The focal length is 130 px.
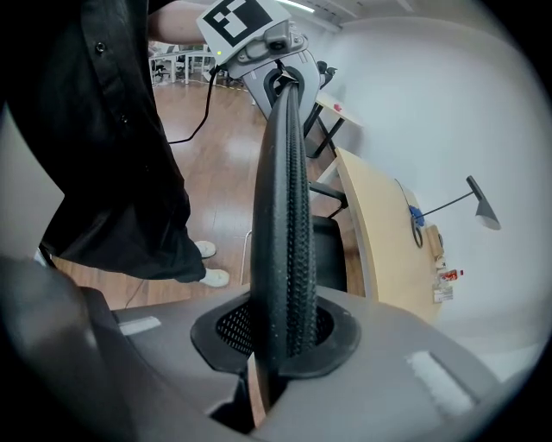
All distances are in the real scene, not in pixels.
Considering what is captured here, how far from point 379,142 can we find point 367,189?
4.564 feet

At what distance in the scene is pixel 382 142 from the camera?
47.21 inches

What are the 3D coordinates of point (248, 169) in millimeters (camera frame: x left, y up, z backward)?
(323, 509, -1300)

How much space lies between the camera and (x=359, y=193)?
0.458m

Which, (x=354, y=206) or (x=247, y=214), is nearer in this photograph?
(x=354, y=206)

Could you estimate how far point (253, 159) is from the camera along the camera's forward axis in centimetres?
138.0

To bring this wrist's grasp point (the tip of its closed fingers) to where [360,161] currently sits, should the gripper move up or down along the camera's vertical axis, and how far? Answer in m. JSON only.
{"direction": "up", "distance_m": 0.358}

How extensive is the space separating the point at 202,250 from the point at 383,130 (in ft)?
7.443

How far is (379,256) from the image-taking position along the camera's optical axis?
36.7cm

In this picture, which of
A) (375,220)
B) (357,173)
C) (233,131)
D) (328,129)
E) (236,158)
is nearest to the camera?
(375,220)

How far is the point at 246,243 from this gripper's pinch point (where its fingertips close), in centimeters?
93.9

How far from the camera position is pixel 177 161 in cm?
105.6

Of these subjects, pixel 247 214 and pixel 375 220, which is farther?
pixel 247 214

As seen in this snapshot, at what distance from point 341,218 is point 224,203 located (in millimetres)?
1312

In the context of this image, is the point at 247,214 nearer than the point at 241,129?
Yes

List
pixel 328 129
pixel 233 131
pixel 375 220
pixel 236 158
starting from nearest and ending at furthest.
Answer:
1. pixel 375 220
2. pixel 236 158
3. pixel 233 131
4. pixel 328 129

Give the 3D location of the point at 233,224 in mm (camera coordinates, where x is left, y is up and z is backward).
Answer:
(377, -56, -1023)

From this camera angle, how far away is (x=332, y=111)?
100.9 cm

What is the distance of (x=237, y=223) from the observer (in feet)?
3.410

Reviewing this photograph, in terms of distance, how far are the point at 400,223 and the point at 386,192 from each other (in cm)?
17.8

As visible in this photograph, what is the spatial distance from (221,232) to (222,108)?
6.871 ft

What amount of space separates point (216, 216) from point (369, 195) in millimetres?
1038

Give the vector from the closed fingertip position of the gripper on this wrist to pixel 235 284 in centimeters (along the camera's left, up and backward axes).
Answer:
(30.8, -42.8, -74.6)

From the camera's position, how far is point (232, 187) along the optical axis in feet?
3.775

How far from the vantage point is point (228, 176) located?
3.893 ft

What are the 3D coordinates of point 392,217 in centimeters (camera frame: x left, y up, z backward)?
(-53.4, 0.4, -50.3)

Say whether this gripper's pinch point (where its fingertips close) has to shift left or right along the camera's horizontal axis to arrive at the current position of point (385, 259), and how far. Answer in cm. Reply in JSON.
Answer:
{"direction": "right", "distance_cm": 37.9}
